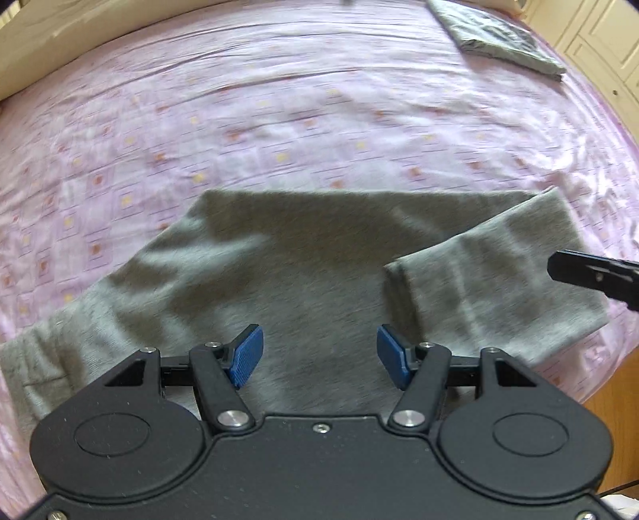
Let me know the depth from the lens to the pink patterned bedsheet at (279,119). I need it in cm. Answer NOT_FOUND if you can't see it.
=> 28.8
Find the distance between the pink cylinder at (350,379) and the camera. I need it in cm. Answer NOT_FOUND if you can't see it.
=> NOT_FOUND
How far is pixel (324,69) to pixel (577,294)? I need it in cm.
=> 40.9
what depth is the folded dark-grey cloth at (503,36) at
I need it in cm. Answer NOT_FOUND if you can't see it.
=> 39.9
